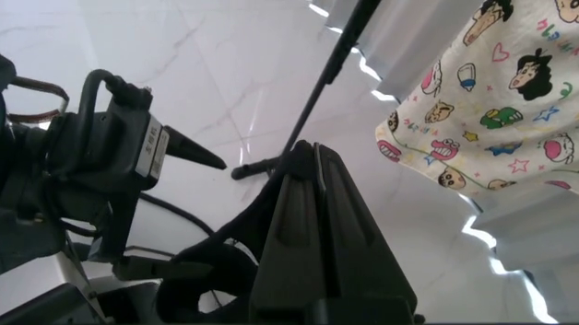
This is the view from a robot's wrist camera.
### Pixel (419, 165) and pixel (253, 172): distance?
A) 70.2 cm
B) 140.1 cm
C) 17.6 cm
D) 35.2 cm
A

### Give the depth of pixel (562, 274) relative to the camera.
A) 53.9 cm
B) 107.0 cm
B

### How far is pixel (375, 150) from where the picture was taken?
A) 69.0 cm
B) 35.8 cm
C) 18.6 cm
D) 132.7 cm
D

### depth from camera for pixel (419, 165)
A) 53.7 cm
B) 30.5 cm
A

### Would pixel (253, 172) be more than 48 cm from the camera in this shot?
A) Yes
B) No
A

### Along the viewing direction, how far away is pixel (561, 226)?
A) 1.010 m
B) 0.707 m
A

